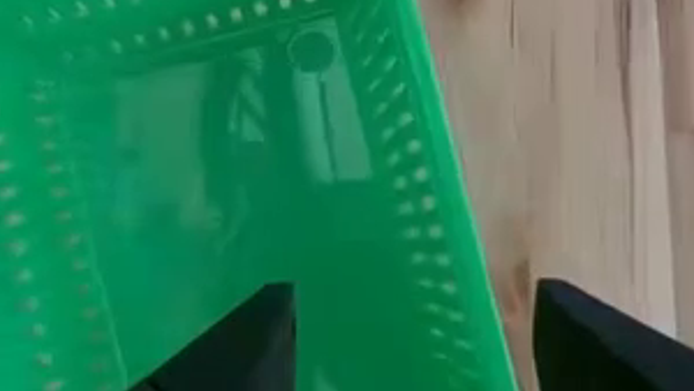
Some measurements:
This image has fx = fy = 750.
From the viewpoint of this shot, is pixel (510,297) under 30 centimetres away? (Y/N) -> Y.
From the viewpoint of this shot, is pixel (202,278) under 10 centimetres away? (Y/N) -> N.
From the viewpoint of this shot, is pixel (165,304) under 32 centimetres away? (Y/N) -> Y.
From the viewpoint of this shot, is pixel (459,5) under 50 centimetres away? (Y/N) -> Y.
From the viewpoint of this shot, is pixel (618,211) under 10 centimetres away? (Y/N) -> N.
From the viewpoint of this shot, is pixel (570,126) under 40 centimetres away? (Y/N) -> Y.
